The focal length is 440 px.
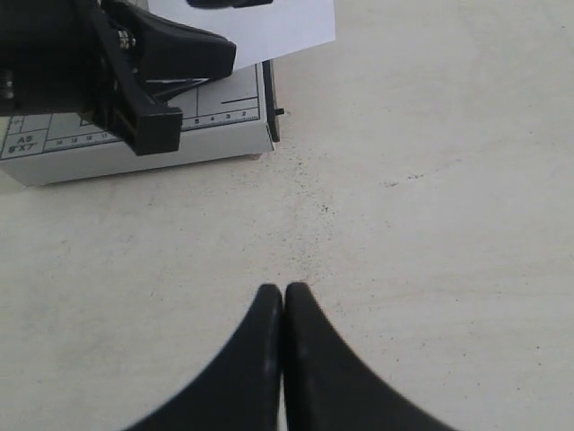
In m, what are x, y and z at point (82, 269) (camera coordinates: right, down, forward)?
(-0.130, 0.046, 0.284)

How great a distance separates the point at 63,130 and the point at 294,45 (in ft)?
0.536

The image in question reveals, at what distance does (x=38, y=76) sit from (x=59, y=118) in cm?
11.1

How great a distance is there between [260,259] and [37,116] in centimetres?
18.2

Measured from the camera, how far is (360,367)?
7.8 cm

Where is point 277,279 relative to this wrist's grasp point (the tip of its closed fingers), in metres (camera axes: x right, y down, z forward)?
(-0.004, 0.017, 0.140)

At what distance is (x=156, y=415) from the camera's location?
62mm

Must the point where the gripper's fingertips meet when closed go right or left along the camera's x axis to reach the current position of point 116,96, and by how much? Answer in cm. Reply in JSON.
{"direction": "left", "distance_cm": 7.1}

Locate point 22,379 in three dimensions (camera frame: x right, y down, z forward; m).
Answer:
(-0.151, 0.105, 0.256)

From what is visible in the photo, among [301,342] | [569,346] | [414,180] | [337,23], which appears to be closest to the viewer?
[301,342]

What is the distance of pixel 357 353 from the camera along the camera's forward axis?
0.234 m

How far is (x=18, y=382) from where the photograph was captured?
0.255 metres

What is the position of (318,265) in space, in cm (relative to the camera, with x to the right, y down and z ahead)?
(2.0, 4.0, 26.1)

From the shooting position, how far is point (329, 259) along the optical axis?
261 millimetres

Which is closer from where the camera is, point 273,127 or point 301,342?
point 301,342

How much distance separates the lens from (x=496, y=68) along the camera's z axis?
1.013 ft

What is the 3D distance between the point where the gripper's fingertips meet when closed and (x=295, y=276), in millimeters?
141

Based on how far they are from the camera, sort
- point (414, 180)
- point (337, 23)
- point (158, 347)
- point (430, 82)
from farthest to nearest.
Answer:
point (337, 23), point (430, 82), point (414, 180), point (158, 347)

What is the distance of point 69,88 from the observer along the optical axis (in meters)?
0.206

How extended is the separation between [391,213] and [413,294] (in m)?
0.051

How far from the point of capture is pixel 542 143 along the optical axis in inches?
10.88

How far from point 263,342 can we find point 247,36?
257 mm

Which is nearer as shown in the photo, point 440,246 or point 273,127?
point 440,246

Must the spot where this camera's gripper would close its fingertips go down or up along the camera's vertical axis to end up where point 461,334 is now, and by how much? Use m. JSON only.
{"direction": "down", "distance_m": 0.039}

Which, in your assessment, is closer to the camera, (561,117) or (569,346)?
(569,346)

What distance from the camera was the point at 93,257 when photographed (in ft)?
0.943

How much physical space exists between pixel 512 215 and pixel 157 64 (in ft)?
0.723
